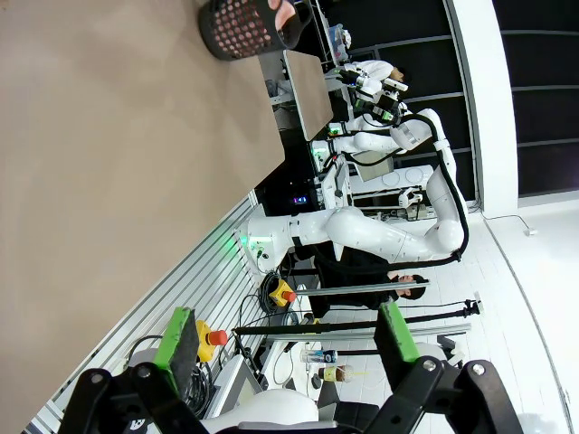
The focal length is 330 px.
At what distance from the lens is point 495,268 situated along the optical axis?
9.893 ft

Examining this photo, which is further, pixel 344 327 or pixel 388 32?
pixel 388 32

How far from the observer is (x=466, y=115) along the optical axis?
12.915ft

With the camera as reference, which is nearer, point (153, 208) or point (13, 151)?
point (13, 151)

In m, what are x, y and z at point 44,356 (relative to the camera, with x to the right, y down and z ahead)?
(-0.295, 0.162, 0.295)

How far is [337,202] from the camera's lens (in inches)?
93.34

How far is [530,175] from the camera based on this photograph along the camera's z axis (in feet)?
12.365

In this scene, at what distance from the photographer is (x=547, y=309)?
2.166 metres

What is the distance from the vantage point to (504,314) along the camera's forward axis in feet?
7.831

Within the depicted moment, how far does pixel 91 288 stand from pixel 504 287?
11.003 ft

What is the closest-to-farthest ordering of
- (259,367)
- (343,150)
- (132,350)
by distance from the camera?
(132,350) < (259,367) < (343,150)

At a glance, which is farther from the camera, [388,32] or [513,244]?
[388,32]

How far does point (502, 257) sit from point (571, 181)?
7.117ft

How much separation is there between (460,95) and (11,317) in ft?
15.756

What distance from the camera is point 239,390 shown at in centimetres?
84.5

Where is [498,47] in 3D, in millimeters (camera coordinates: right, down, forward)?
(2698, -2256, 3177)

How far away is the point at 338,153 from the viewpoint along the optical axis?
2.160 metres

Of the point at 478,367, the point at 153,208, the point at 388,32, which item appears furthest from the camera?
the point at 388,32

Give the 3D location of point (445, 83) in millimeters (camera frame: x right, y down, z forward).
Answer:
(2128, -1883, 3821)

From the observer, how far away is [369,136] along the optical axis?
207.9cm

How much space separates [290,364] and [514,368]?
1869mm

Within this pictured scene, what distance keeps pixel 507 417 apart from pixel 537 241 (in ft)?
13.418

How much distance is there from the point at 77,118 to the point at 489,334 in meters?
2.940
